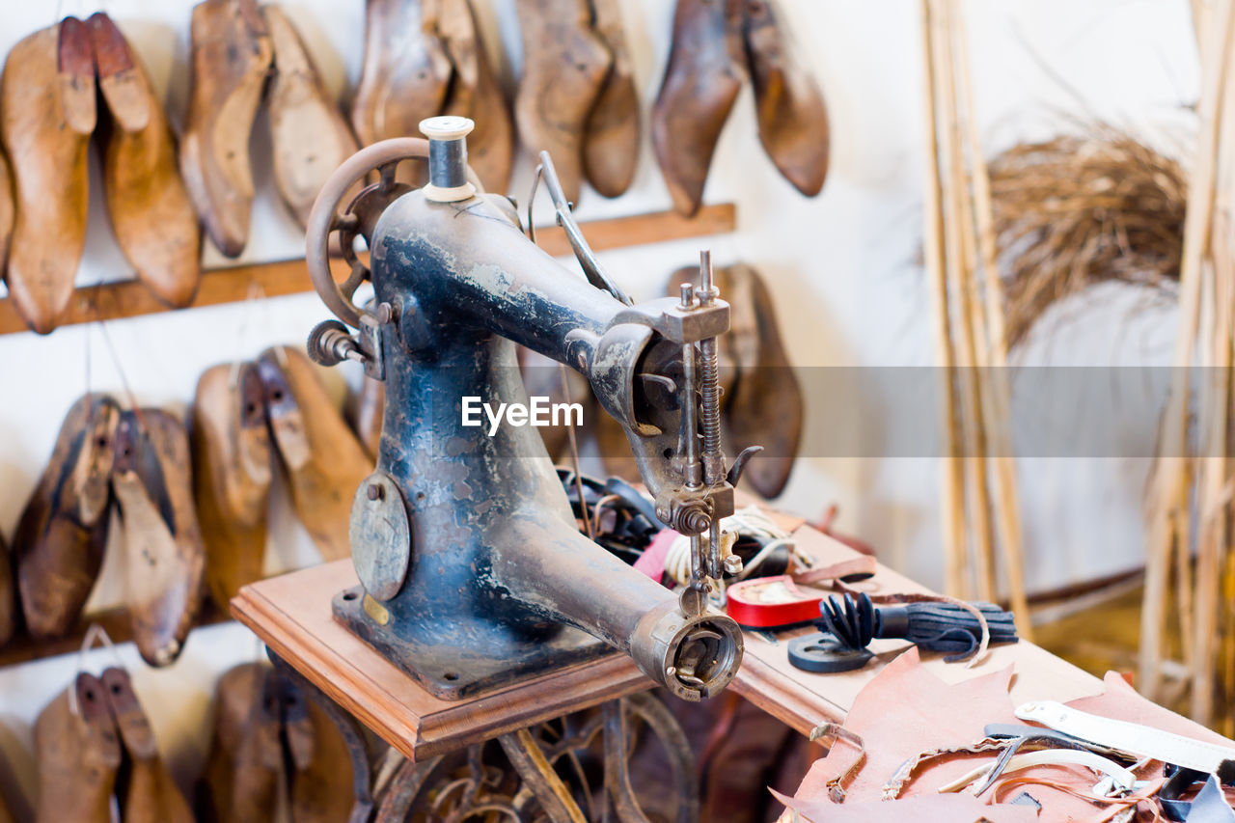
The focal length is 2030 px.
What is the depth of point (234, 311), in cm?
181.9
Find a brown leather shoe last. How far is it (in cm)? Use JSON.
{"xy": [144, 175], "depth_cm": 170.9}
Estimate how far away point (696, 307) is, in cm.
116.3
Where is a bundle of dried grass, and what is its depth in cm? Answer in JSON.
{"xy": [1084, 219], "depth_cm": 205.1}
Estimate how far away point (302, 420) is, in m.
1.79
